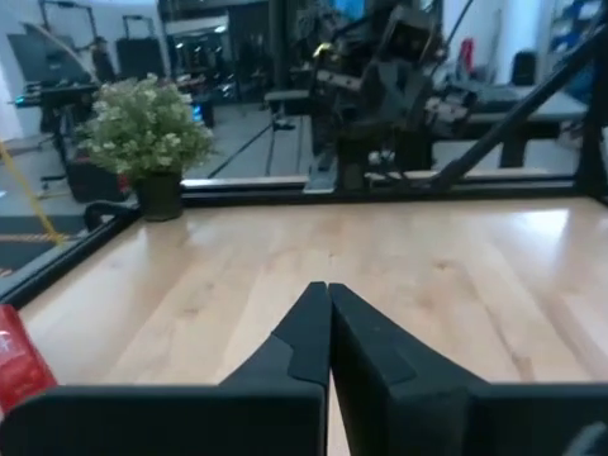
(1) Give me the depth of point column 177, row 47.
Solution: 461.6 centimeters
(2) What's the camera depth reading for point column 438, row 228?
Solution: 57.4 centimeters
(3) What distance separates point column 177, row 210 from the camera?
Solution: 68.6 centimeters
(4) farther from camera: point column 289, row 105 or point column 93, row 190?
Solution: point column 93, row 190
(5) whats closer to the camera point column 545, row 184 or point column 12, row 37
Solution: point column 545, row 184
